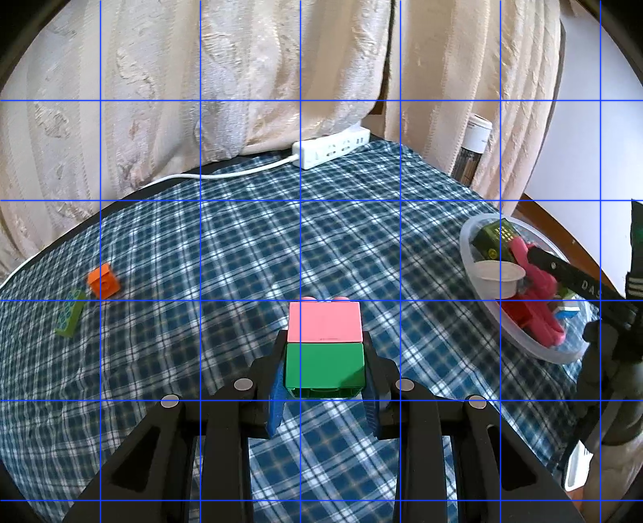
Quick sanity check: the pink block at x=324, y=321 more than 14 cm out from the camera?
No
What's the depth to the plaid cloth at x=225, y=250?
Approximately 25.9 cm
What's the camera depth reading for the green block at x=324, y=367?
Approximately 9.2 cm
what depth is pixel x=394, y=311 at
Approximately 21.6 cm
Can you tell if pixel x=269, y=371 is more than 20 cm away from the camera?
No
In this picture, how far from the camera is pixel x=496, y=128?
Approximately 59.2 cm
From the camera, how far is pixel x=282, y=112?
Approximately 38.9 cm
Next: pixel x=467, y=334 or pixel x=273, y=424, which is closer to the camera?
Pixel x=273, y=424
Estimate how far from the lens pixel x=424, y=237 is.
Approximately 28.0 cm
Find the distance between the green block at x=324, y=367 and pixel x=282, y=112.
Approximately 45.6 cm
